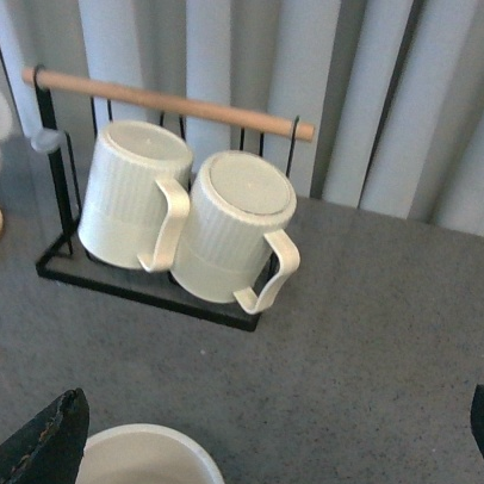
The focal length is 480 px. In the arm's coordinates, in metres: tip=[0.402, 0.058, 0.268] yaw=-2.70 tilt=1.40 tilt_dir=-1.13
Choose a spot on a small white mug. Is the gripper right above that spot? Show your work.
Small white mug: pixel (135, 213)
Going straight down, the gripper lands: below the picture
Gap right in the picture ≈ -0.077 m
Gap up in the picture ≈ 0.266 m
Picture right, in the arm's axes = (cos(yaw), sin(yaw)) = (cos(-2.70), sin(-2.70)) = (-0.904, -0.427)
Picture up, in the arm's axes = (-sin(yaw), cos(yaw)) = (0.427, -0.904)
Move = gap right * picture right + gap up * picture up = -0.077 * (-0.904, -0.427) + 0.266 * (0.427, -0.904) = (0.183, -0.208) m
Target = tip + move = (0.402, 0.058) + (0.183, -0.208) = (0.585, -0.150) m
Length of the move = sqrt(0.183^2 + (-0.208)^2) = 0.277 m
Lined up (within 0.02 m)? 0.277 >= 0.02, so no
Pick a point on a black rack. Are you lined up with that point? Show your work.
Black rack: pixel (68, 265)
Going straight down, the gripper lands: below the picture
Gap right in the picture ≈ -0.166 m
Gap up in the picture ≈ 0.339 m
Picture right, in the arm's axes = (cos(yaw), sin(yaw)) = (cos(-2.70), sin(-2.70)) = (-0.904, -0.427)
Picture up, in the arm's axes = (-sin(yaw), cos(yaw)) = (0.427, -0.904)
Move = gap right * picture right + gap up * picture up = -0.166 * (-0.904, -0.427) + 0.339 * (0.427, -0.904) = (0.295, -0.236) m
Target = tip + move = (0.402, 0.058) + (0.295, -0.236) = (0.697, -0.178) m
Length of the move = sqrt(0.295^2 + (-0.236)^2) = 0.378 m
Lined up (within 0.02 m)? 0.378 >= 0.02, so no
